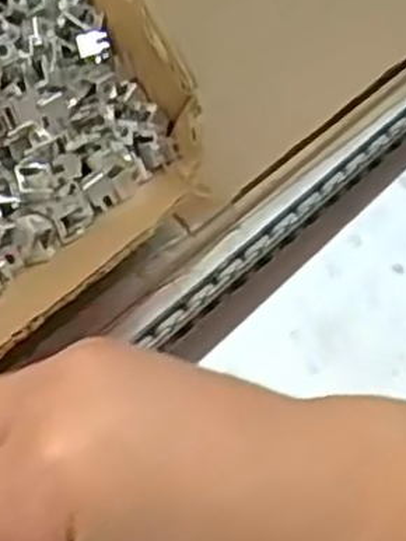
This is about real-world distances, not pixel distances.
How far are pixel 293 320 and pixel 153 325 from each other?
97 millimetres

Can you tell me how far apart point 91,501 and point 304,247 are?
265 mm

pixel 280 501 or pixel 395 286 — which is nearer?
pixel 280 501

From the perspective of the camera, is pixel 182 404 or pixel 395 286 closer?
pixel 182 404

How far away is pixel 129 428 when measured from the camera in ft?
0.732

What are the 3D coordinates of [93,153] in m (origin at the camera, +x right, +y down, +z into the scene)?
(-0.043, -0.046, 0.346)

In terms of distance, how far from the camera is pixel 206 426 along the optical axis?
0.235 m

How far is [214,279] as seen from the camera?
384 mm

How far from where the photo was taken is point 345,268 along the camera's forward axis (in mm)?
466

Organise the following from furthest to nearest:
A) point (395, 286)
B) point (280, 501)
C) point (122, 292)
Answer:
point (395, 286), point (122, 292), point (280, 501)

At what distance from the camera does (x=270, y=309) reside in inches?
17.58

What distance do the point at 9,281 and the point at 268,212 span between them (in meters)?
0.136

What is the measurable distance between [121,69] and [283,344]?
15.5cm

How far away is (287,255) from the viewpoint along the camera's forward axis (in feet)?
1.468

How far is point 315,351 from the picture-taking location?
0.437 m

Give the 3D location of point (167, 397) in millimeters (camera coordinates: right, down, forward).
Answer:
(-10, 33, 238)

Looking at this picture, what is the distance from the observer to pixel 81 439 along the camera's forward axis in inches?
8.47

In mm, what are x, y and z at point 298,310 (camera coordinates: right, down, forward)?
(47, 19, 446)

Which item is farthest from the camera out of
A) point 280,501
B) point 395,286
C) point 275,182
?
point 395,286

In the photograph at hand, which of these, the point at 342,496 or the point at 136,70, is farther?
the point at 136,70

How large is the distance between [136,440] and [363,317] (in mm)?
248

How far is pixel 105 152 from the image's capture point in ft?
1.136
